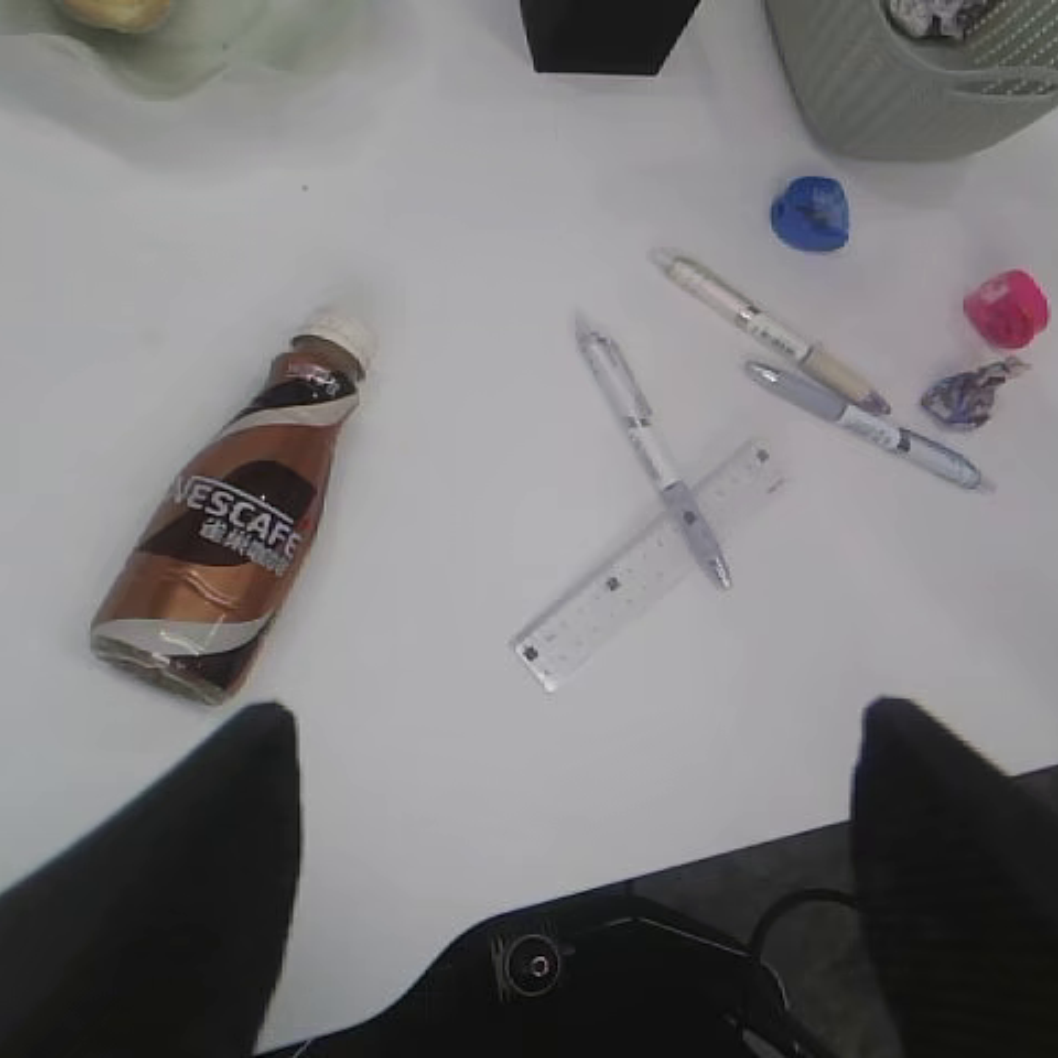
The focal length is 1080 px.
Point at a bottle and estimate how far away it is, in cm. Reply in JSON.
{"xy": [188, 616], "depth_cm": 38.2}
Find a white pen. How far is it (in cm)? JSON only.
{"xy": [605, 358], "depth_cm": 52.0}
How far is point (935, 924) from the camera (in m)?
0.098
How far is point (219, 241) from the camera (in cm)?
48.6
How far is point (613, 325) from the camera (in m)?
0.536
